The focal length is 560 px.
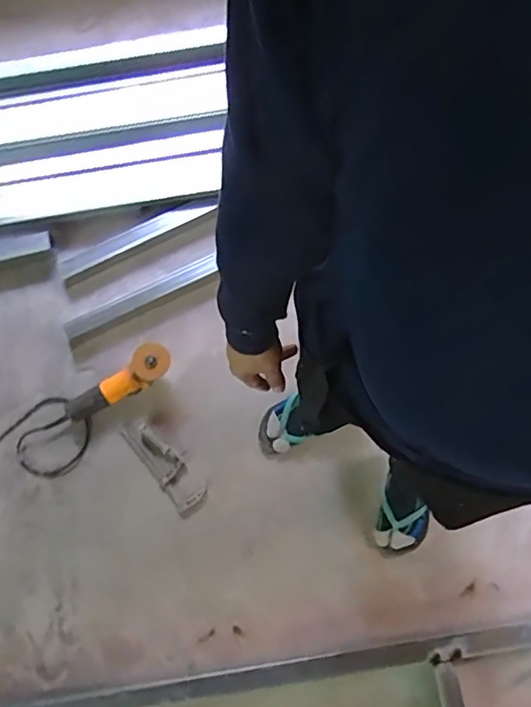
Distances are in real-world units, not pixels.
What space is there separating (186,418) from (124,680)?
56.4 centimetres

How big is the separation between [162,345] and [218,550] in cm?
49.3

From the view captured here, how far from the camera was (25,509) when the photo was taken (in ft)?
4.233

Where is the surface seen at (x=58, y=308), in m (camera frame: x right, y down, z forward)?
(-0.530, -0.115, 1.442)

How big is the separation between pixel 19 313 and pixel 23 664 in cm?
80.1

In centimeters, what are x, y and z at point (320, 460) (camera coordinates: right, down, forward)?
(12.8, 24.8, 130.8)

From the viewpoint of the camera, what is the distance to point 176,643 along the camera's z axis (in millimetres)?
1206

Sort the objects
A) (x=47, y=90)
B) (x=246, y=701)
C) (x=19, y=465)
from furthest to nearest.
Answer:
(x=47, y=90), (x=19, y=465), (x=246, y=701)

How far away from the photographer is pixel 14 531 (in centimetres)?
127.1

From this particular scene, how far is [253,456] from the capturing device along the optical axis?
1326 mm

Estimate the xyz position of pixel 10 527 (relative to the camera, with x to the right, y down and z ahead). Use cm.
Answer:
(-57.6, 39.4, 127.5)

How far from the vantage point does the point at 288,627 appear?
1.229 m

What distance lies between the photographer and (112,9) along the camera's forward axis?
175.9 cm

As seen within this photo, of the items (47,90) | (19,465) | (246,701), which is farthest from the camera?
(47,90)

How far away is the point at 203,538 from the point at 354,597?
0.362 m

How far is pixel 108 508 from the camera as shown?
1277 mm

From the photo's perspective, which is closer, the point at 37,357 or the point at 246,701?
the point at 246,701

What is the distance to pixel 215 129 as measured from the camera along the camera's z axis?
4.962ft

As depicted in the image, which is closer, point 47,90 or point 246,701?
point 246,701

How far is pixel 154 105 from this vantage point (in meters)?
1.503

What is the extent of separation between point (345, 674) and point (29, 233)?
1265 mm

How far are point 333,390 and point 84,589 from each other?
894 millimetres
